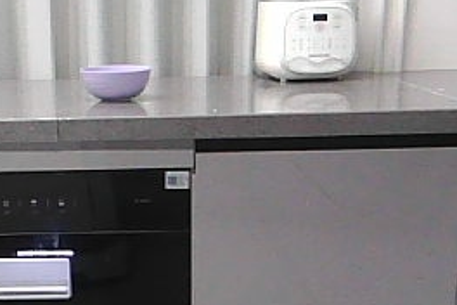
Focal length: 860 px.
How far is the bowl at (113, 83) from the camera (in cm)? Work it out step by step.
Real size ≈ 11.7 cm
Edge pixels: (83, 83), (148, 83)
Apparent size = 148 − 83 = 65 px
Depth = focal length × real size ÷ apparent size = 860 × 11.7 ÷ 65 = 154.8 cm
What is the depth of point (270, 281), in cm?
150.8
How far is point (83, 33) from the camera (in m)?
2.003
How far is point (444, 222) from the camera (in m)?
1.467
